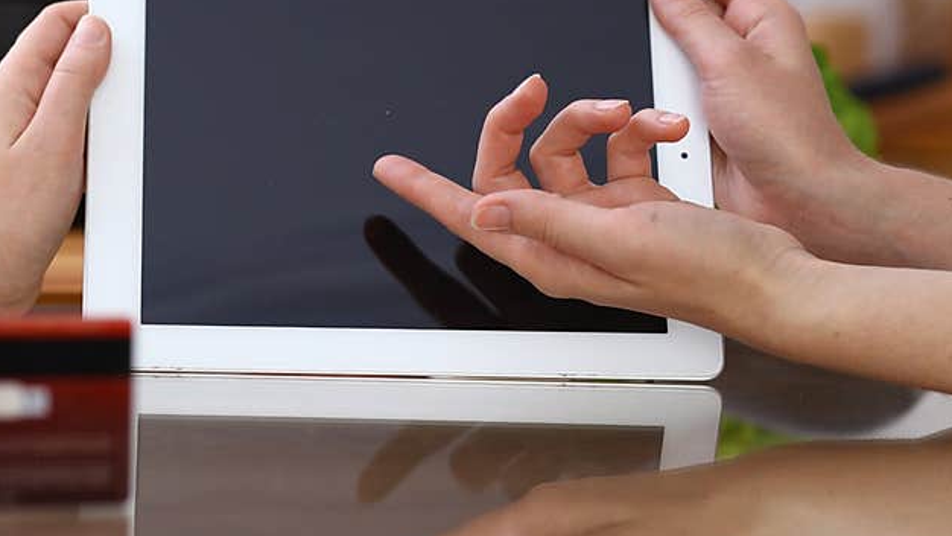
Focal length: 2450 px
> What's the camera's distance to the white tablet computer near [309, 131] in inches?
about 39.6 inches
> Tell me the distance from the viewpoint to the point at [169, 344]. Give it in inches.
about 38.1 inches
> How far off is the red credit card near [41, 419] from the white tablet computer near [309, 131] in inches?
about 11.6 inches
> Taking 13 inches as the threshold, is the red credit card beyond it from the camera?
yes
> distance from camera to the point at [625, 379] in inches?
about 38.4 inches
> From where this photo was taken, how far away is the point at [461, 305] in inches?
about 38.5 inches
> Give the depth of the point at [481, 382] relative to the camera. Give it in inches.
about 38.1 inches
